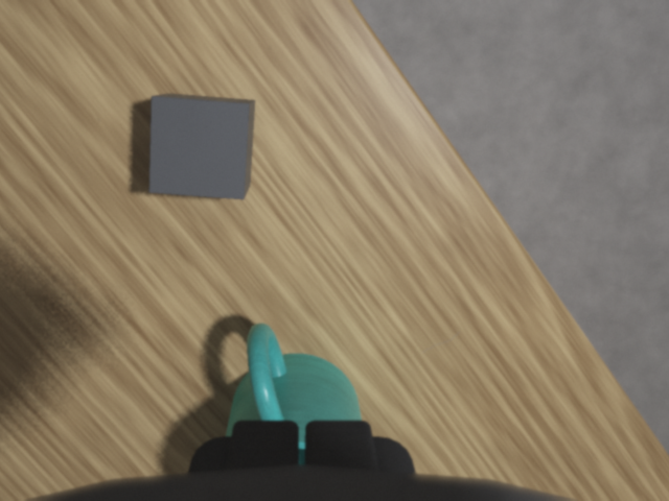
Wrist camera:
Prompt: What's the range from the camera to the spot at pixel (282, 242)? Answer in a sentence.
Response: The camera is separated from the spot at pixel (282, 242) by 374 mm.

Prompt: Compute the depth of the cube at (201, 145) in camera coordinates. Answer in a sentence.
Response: Seen from the camera, the cube at (201, 145) lies at a depth of 316 mm.

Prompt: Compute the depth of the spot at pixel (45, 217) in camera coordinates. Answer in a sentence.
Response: Seen from the camera, the spot at pixel (45, 217) lies at a depth of 364 mm.

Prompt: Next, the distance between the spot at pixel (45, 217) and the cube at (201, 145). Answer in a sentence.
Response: The straight-line distance between the spot at pixel (45, 217) and the cube at (201, 145) is 109 mm.

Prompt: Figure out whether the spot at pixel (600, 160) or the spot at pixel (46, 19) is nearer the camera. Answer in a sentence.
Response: Between the spot at pixel (600, 160) and the spot at pixel (46, 19), the nearer to the camera turns out to be the spot at pixel (46, 19).

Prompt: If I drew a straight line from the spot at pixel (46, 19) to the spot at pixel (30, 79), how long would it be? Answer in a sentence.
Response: Measured in 3D, the distance from the spot at pixel (46, 19) to the spot at pixel (30, 79) is 31 mm.

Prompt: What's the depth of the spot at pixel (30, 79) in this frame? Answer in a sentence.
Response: From the viewpoint of this photo, the spot at pixel (30, 79) is 347 mm away.

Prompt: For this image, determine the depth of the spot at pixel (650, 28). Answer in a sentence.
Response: From the viewpoint of this photo, the spot at pixel (650, 28) is 1255 mm away.

